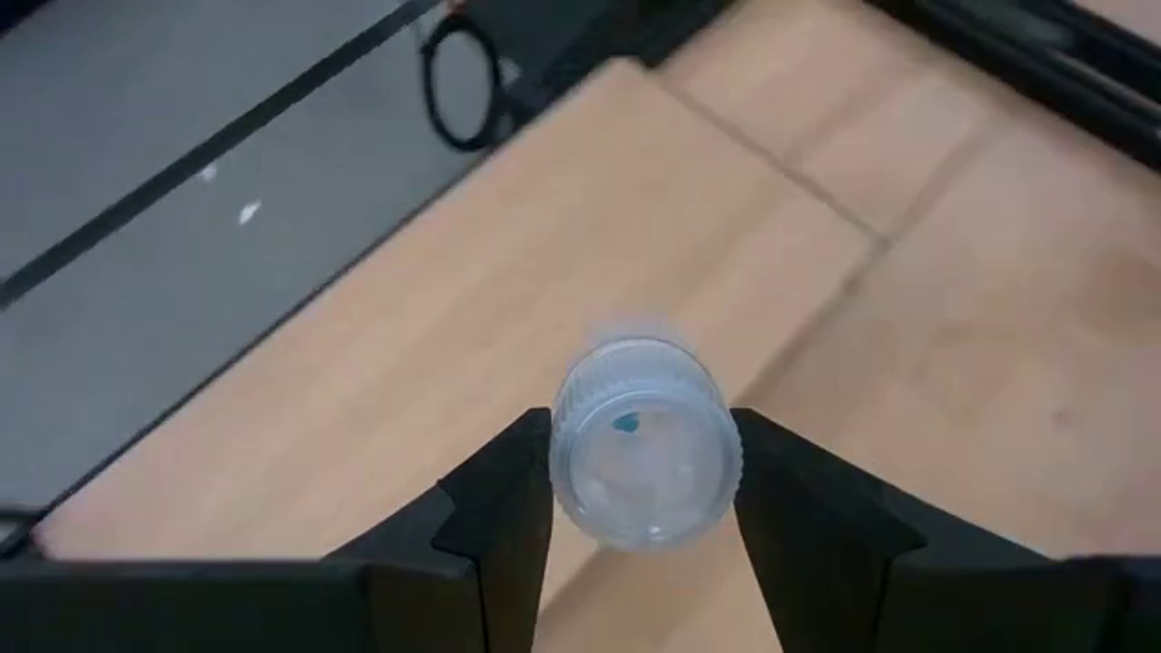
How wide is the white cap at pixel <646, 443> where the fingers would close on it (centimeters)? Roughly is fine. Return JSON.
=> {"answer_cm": 3}
